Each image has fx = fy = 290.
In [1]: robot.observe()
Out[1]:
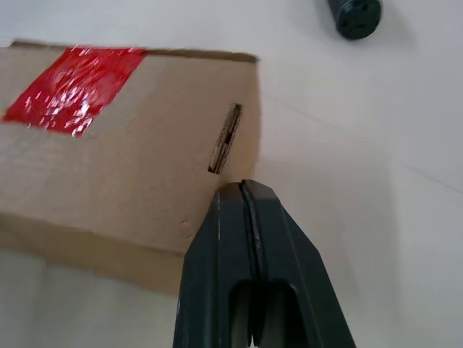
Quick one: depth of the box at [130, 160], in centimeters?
9.9

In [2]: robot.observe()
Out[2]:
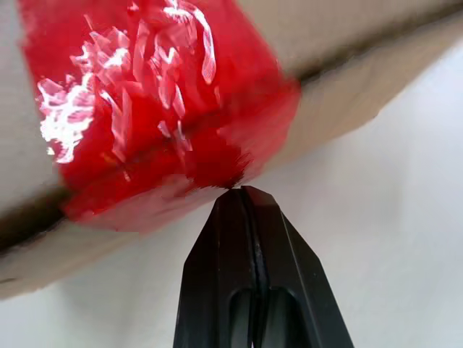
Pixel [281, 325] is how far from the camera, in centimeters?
6.0

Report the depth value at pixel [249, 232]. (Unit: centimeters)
6.9

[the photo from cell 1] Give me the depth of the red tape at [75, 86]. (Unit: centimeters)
12.2

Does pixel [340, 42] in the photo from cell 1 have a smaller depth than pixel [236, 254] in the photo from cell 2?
No

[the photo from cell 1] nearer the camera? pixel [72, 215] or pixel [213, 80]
pixel [72, 215]

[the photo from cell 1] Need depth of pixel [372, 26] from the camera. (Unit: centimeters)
21.5

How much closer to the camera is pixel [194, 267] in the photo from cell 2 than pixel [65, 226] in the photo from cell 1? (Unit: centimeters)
2.5

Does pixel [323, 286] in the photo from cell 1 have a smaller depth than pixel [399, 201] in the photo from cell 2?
Yes

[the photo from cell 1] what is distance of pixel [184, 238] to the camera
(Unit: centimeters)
8.1

